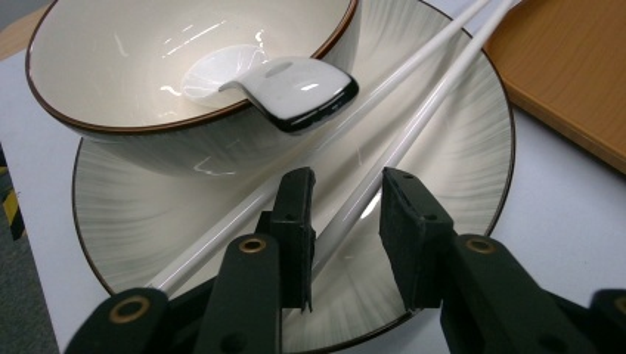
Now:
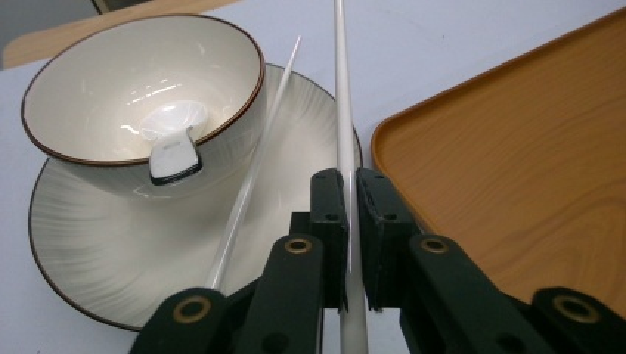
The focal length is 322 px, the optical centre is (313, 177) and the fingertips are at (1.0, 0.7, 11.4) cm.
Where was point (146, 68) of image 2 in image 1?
[178, 5]
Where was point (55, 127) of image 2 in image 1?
[73, 90]
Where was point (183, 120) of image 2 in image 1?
[235, 70]
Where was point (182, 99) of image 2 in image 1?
[230, 44]
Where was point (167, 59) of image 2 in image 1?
out of view
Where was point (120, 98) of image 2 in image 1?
[152, 49]
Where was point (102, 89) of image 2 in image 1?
[126, 38]
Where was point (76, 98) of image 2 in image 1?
[94, 52]
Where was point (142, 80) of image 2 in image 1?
[176, 21]
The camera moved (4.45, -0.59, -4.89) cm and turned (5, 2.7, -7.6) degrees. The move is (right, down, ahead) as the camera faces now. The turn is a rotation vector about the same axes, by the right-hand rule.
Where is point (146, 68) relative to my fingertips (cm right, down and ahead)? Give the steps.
In image 1: (178, 5)
Lens distortion: small
Without the rotation = (178, 5) rotated by (-5, -2.7, 7.6) degrees = (188, 20)
Shift in y = 20 − 68 = -48 px
Pixels from centre = 20 − 177 = -157 px
Depth = (focal length × move down − pixels from centre × move ahead) / shift = (322 × (-0.59) − (-157) × (-4.89)) / (-48) = (-189.98 − 767.73) / (-48) = -957.71 / (-48) = 20.0 cm
Right of the camera = (x − centre x) × depth / focal length = (146 − 313) × 20.0 / 322 = -10.4 cm
Down from the camera = (y − centre y) × depth / focal length = (68 − 177) × 20.0 / 322 = -6.8 cm
Offset = (right, down, depth) − fingertips = (-10.4, -6.8, 20.0) − (1.0, 0.7, 11.4) = (-11.4, -7.5, 8.6) cm
If I closed now, would that point be between the fingertips? no
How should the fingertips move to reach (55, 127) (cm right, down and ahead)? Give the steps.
In image 1: (73, 90)
Lens distortion: small
Without the rotation = (73, 90) rotated by (-5, -2.7, 7.6) degrees = (67, 85)
Shift in y = 85 − 127 = -42 px
Pixels from centre = 85 − 177 = -92 px
Depth = (focal length × move down − pixels from centre × move ahead) / shift = (322 × (-0.59) − (-92) × (-4.89)) / (-42) = (-189.98 − 449.88) / (-42) = -639.86 / (-42) = 15.2 cm
Right of the camera = (x − centre x) × depth / focal length = (55 − 313) × 15.2 / 322 = -12.2 cm
Down from the camera = (y − centre y) × depth / focal length = (127 − 177) × 15.2 / 322 = -2.4 cm
Offset = (right, down, depth) − fingertips = (-12.2, -2.4, 15.2) − (1.0, 0.7, 11.4) = (-13.2, -3.1, 3.8) cm
If I closed now, would that point be between the fingertips? no
